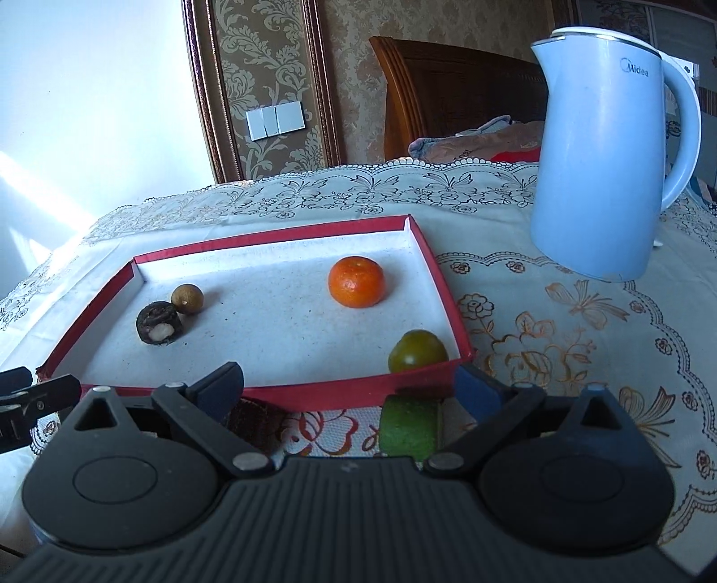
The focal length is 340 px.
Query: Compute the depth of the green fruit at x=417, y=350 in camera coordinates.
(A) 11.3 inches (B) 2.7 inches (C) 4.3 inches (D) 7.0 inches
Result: (D) 7.0 inches
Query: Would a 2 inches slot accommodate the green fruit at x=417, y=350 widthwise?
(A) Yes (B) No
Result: (A) Yes
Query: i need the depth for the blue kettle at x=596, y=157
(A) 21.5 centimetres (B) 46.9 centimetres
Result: (A) 21.5 centimetres
